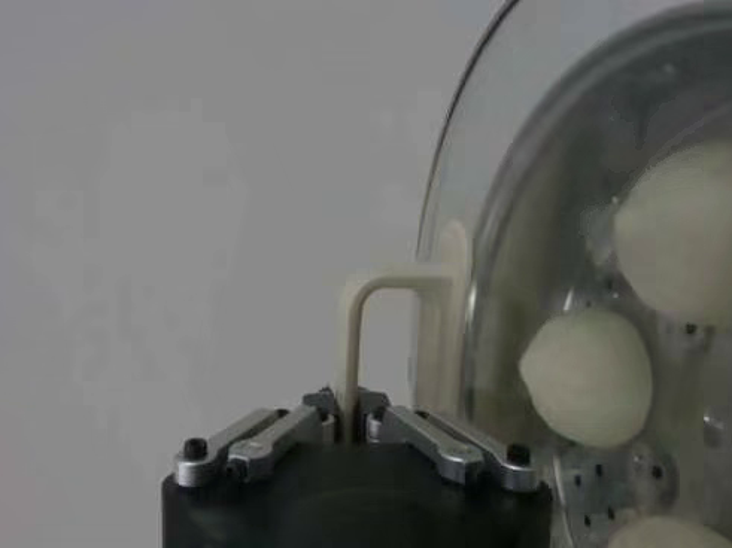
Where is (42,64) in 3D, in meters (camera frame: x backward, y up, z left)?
(-0.397, 0.181, 0.279)

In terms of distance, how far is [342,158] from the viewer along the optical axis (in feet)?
1.489

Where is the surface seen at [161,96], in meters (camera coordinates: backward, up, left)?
(-0.417, 0.157, 0.180)

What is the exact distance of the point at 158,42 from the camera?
40.8 centimetres

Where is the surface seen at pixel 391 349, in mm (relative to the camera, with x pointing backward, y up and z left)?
(-506, -77, -25)

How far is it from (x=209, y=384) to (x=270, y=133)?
0.252 metres

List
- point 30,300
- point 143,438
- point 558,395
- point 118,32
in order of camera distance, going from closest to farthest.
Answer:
point 558,395, point 118,32, point 30,300, point 143,438

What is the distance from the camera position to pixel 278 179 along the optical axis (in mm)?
447

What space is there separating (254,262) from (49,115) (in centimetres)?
22.1

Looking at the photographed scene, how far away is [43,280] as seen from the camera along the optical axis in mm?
433

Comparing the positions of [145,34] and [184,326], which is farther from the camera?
[184,326]

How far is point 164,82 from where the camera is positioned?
0.415 m

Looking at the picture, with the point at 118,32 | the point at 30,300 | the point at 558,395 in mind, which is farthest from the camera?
the point at 30,300

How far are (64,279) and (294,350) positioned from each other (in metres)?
0.228

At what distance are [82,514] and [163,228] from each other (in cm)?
31.8

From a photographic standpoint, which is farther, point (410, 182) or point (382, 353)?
point (382, 353)

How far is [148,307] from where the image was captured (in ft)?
1.480

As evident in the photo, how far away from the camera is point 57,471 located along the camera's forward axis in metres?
0.473

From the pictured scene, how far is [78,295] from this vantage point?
0.440 meters

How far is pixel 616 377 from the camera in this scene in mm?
272

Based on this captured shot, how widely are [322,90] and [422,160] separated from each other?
0.112 meters

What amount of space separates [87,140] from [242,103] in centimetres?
14.2
